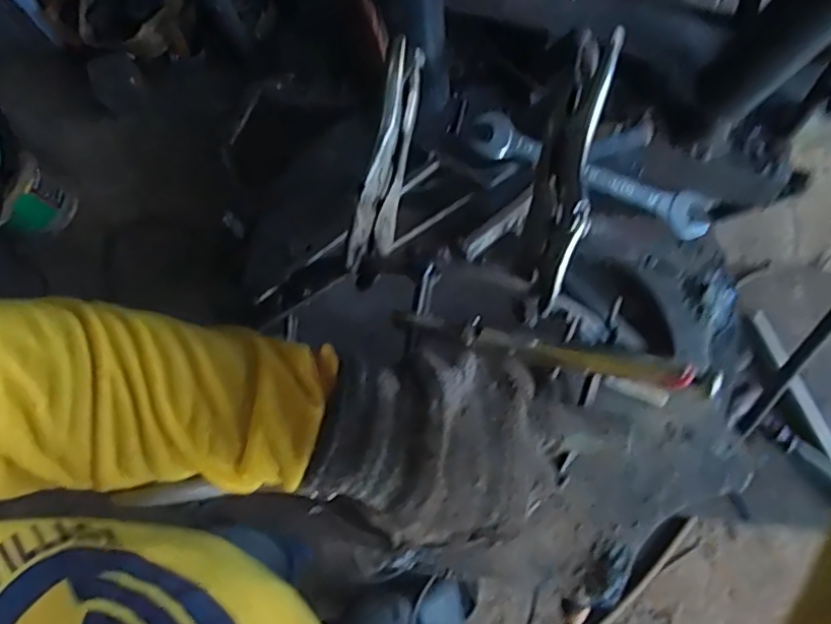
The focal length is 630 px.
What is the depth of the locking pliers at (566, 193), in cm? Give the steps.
Edges: (591, 31), (532, 324)
Actual span across the line of sight ≈ 20.3 cm
Apparent span = √((591 - 532)² + (324 - 31)²) = 299 px
Depth = focal length × actual span / apparent span = 630 × 20.3 / 299 = 42.8 cm
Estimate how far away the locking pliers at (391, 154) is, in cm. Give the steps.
Edges: (407, 40), (355, 274)
Actual span across the line of sight ≈ 16.5 cm
Apparent span = √((407 - 355)² + (274 - 40)²) = 240 px
Depth = focal length × actual span / apparent span = 630 × 16.5 / 240 = 43.3 cm
